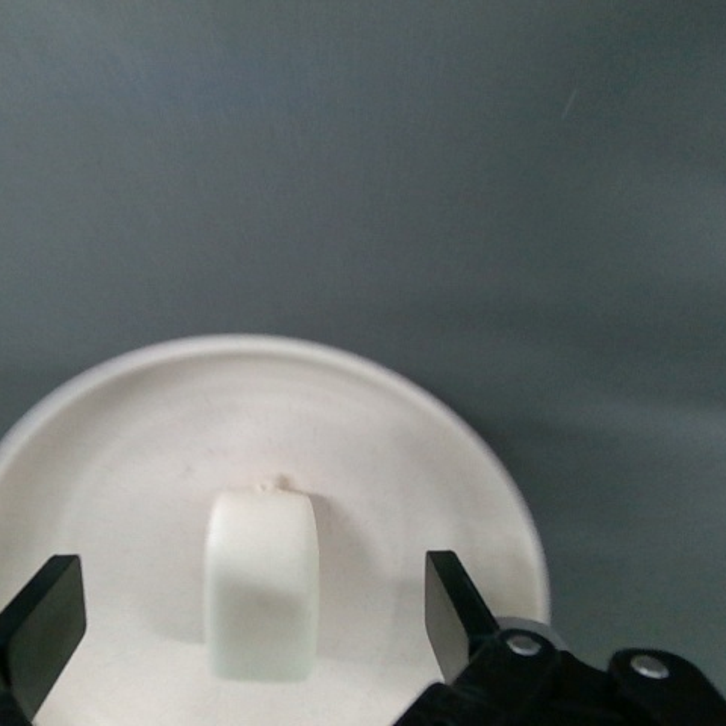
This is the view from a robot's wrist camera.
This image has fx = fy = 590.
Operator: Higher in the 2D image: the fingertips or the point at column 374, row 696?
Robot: the fingertips
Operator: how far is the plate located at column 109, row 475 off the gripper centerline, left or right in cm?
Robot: 5.4 left
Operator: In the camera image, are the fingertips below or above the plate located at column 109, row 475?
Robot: below
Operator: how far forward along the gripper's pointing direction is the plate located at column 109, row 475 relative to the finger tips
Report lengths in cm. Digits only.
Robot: 4.3
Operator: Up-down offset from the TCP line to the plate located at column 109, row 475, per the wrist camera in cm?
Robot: 2.1 up
